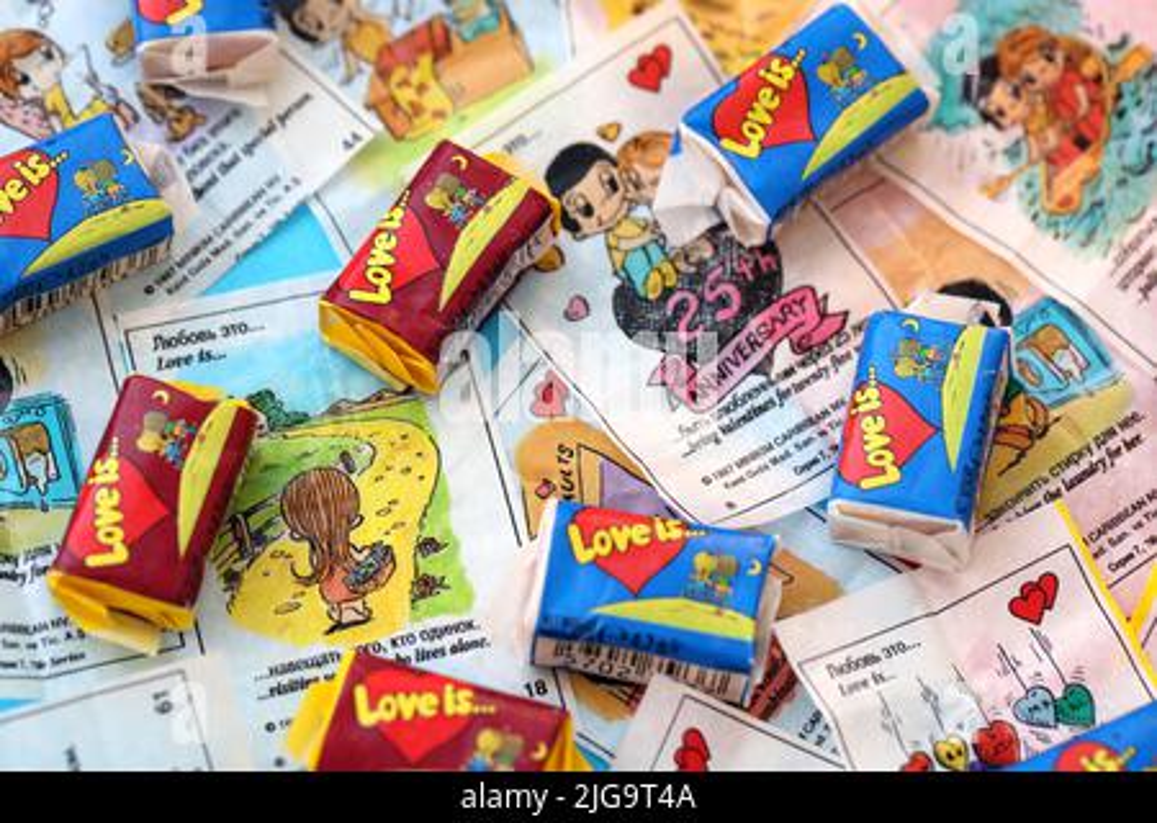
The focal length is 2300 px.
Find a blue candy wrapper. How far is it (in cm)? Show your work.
Location: (919, 438)
Opposite edges: (896, 554), (942, 320)
Size in pixels = sqrt((942 - 896)^2 + (554 - 320)^2) = 238 px
Real size ≈ 2.4 cm
Depth = focal length * real size / size in pixels = 2300 * 2.4 / 238 = 23.2 cm
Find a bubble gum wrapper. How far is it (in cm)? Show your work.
Location: (425, 723)
Opposite edges: (299, 713), (572, 739)
Size in pixels = sqrt((572 - 299)^2 + (739 - 713)^2) = 274 px
Real size ≈ 2.5 cm
Depth = focal length * real size / size in pixels = 2300 * 2.5 / 274 = 21.0 cm
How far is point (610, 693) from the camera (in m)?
0.226
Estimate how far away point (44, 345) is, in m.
0.237
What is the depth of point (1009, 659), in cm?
23.0
